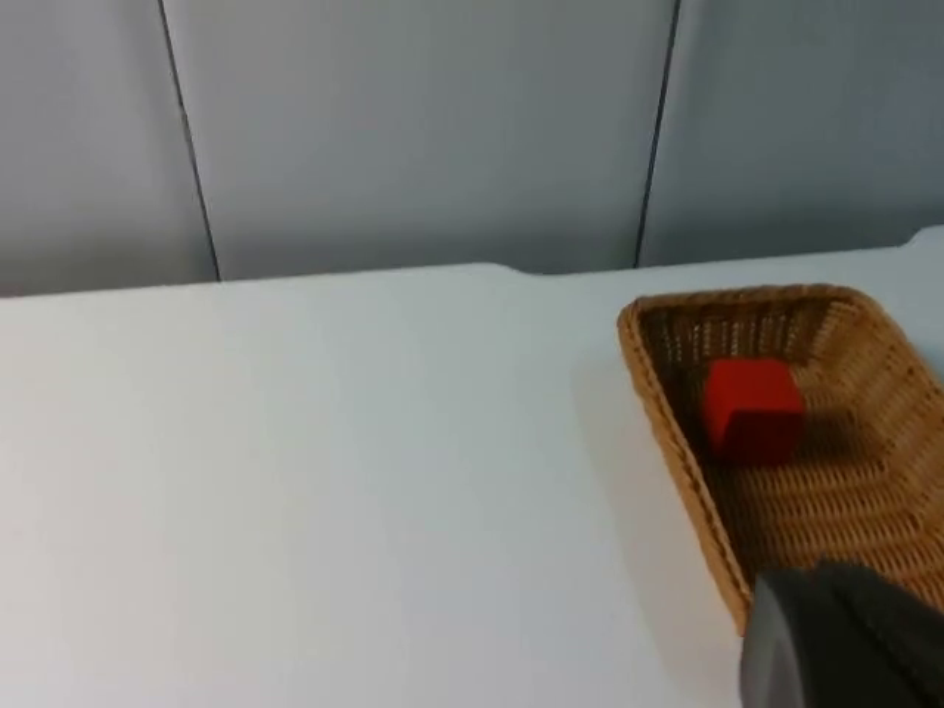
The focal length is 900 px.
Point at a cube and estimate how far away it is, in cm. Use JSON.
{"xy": [752, 410], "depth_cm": 58.4}
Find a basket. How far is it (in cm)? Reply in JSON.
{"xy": [841, 509], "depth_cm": 59.1}
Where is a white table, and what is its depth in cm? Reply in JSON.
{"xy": [294, 487], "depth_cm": 61.0}
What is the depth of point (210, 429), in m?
0.654
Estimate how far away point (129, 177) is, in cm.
76.8
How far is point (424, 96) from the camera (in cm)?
74.8
